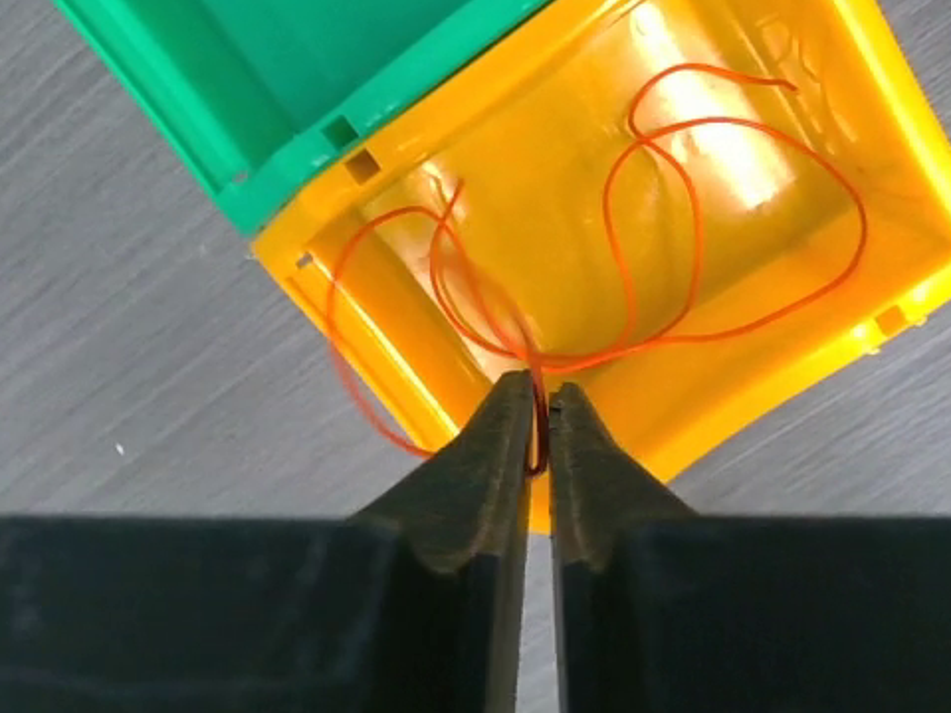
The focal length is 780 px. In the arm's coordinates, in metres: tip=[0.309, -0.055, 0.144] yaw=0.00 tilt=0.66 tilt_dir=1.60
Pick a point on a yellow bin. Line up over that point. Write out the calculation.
Yellow bin: at (946, 226)
Going straight down, the gripper lands at: (552, 275)
Gap right in the image ≈ 0.103 m
Gap up in the image ≈ 0.027 m
Image right, in the arm's axes = (cos(yaw), sin(yaw)) = (cos(0.00), sin(0.00)) = (1.000, 0.000)
Image up, in the arm's axes = (-sin(yaw), cos(yaw)) = (0.000, 1.000)
Move = gap right × image right + gap up × image up = 0.103 × (1.000, 0.000) + 0.027 × (0.000, 1.000) = (0.103, 0.027) m
New position = tip + move = (0.309, -0.055) + (0.103, 0.027) = (0.412, -0.028) m
Length of the move = √(0.103² + 0.027²) = 0.106 m
Lined up before the move (within 0.02 m)? 0.106 ≥ 0.02, so no
